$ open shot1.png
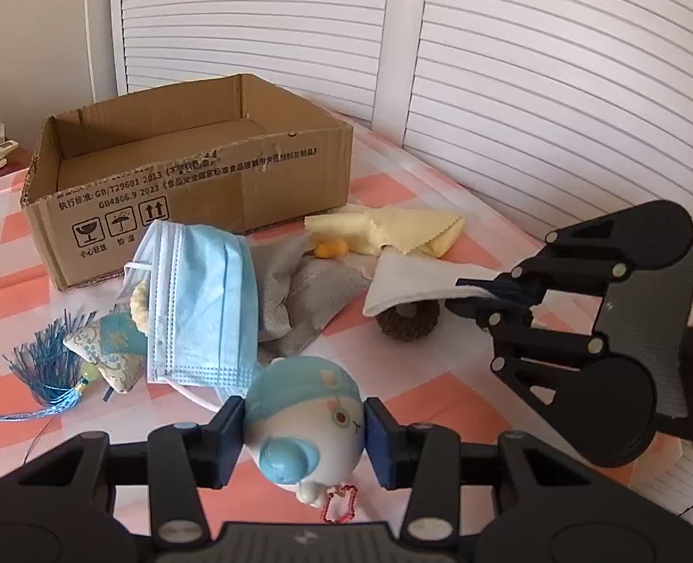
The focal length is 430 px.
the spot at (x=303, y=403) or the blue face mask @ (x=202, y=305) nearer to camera the spot at (x=303, y=403)
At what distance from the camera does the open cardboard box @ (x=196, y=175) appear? 10.6 inches
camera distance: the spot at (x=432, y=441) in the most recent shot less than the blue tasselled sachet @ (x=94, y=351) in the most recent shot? yes
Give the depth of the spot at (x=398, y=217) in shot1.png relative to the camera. 12.3 inches
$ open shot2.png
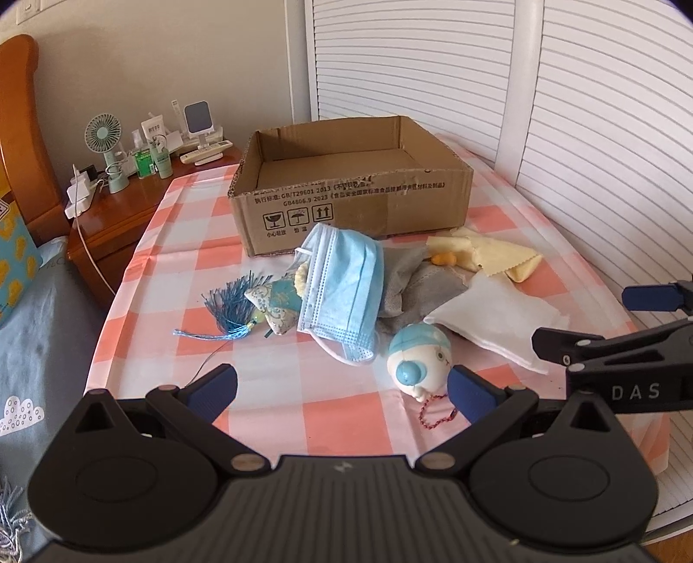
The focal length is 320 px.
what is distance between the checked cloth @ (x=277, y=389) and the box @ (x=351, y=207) 7.3 inches
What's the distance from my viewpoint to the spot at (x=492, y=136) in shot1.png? 18.8 inches
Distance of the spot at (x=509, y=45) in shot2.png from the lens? 14.6 inches
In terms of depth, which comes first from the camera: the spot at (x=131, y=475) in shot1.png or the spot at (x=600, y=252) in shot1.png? the spot at (x=131, y=475) in shot1.png
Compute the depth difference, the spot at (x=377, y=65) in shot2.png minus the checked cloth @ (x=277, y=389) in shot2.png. 16.9 inches
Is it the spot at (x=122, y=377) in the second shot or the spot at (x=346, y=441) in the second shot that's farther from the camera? the spot at (x=122, y=377) in the second shot
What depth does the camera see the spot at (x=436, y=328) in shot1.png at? 10.7 inches
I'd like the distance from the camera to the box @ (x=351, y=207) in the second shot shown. 12.3 inches
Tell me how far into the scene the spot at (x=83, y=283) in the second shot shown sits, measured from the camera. 21.6 inches
